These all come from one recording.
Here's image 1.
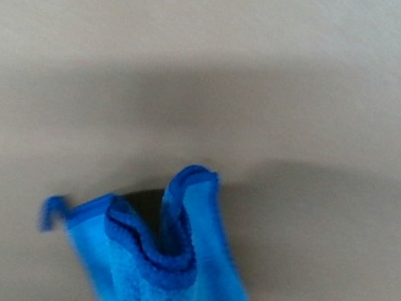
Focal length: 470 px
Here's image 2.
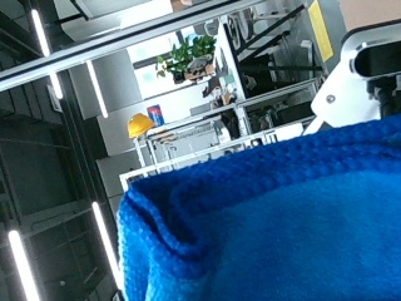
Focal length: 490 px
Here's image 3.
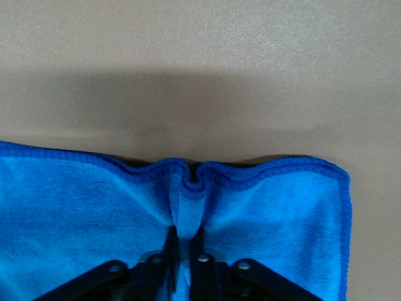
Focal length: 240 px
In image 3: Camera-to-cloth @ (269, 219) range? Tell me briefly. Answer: Close to 145 mm.
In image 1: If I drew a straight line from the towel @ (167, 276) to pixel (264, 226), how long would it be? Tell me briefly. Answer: Roughly 120 mm in a straight line.
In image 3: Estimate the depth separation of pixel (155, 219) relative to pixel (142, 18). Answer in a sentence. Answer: It's 32 mm deeper.
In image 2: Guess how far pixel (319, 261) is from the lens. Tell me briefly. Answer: About 150 mm.
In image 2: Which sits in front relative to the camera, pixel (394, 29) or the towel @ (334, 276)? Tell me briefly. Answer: The towel @ (334, 276), by the look of it.
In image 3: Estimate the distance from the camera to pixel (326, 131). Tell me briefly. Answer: Maybe 129 mm.
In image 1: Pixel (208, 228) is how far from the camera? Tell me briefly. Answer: 226 mm or so.
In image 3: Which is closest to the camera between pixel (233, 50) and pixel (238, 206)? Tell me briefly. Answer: Closer: pixel (233, 50)
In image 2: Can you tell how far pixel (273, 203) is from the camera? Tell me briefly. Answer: 147 mm or so.
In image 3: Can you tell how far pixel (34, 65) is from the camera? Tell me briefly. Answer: 123 mm, roughly.
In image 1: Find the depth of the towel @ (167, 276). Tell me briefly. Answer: 130 mm or so.
